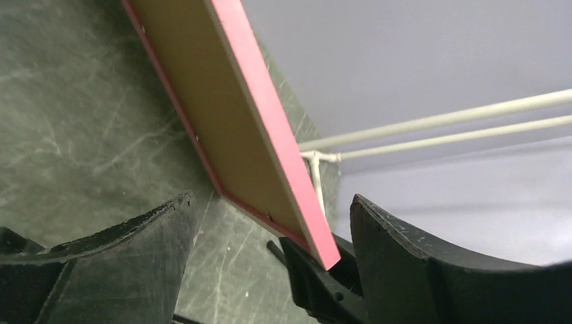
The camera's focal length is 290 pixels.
**Do you think the point at column 432, row 40 or the point at column 388, row 97 is closer to the camera?**
It's the point at column 432, row 40.

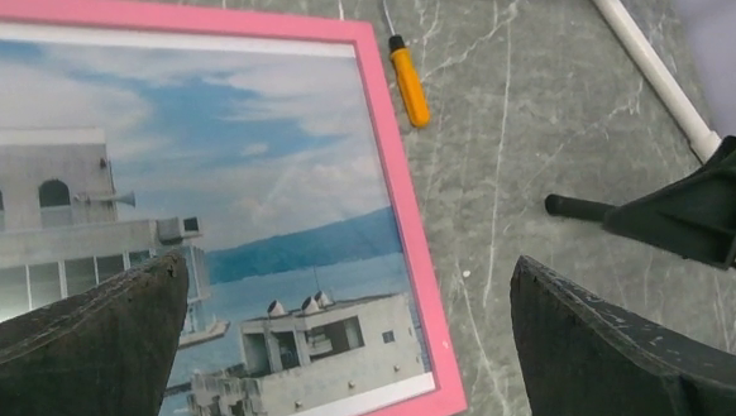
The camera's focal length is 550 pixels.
**Do you think the point at column 383, row 312 or the point at column 79, row 195 is closer to the camera?**
It's the point at column 79, row 195.

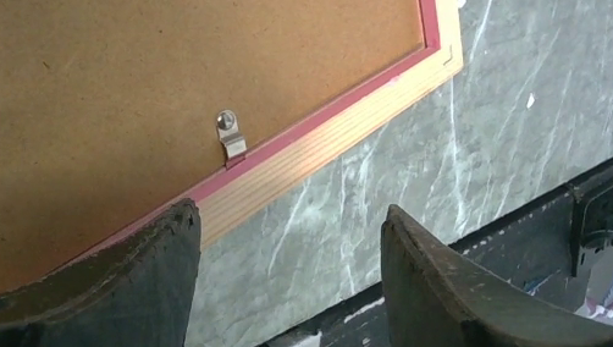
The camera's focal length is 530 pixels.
**Do you think the point at column 597, row 203 or the point at column 504, row 11 is closer to the camera?**
It's the point at column 504, row 11.

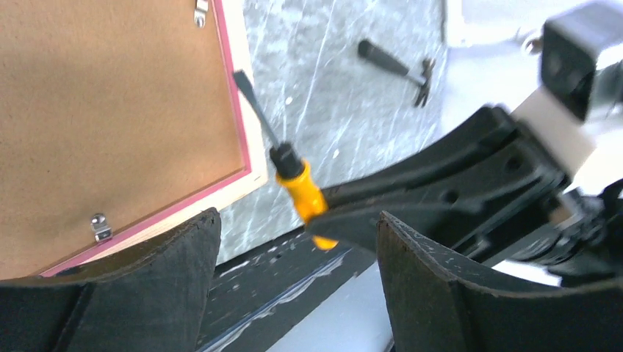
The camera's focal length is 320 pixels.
**Do you think the point at column 37, row 134 or the point at column 537, row 106 is closer to the camera?**
It's the point at column 37, row 134.

